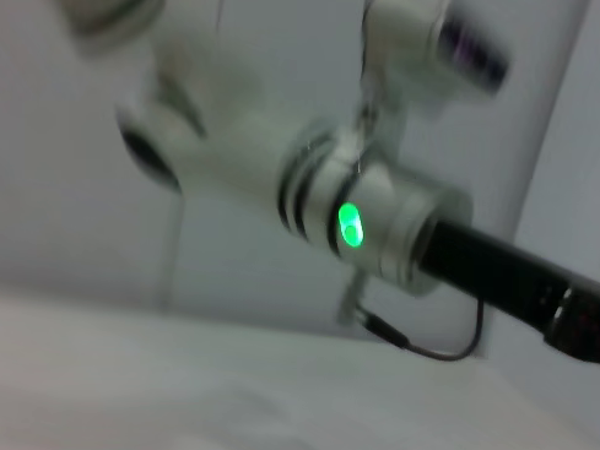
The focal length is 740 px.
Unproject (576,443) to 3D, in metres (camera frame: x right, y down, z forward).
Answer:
(0.237, 0.187, 0.637)

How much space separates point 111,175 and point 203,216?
8.8 centimetres

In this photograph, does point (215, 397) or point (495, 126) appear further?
point (495, 126)

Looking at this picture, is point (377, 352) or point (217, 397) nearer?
point (217, 397)

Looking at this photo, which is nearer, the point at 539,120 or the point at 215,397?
the point at 215,397

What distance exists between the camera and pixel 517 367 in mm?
723

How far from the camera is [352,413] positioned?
59.7cm

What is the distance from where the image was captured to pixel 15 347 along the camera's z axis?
1.798 ft

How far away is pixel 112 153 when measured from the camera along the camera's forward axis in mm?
648

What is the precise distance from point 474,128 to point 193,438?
0.403 m

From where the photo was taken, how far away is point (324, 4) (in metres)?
0.651

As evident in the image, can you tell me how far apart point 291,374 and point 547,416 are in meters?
0.242

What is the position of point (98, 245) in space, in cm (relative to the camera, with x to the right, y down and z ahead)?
(-18.0, 1.9, 66.8)

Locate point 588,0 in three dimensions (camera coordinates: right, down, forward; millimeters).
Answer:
(274, -213, 716)

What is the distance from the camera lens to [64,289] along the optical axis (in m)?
0.668

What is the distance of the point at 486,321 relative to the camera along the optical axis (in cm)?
76.9

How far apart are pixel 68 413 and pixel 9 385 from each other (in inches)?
1.81

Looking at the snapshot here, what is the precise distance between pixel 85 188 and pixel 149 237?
70 mm

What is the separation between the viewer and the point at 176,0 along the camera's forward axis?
617 millimetres

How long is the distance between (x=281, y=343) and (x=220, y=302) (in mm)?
74

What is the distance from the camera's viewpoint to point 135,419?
509 mm
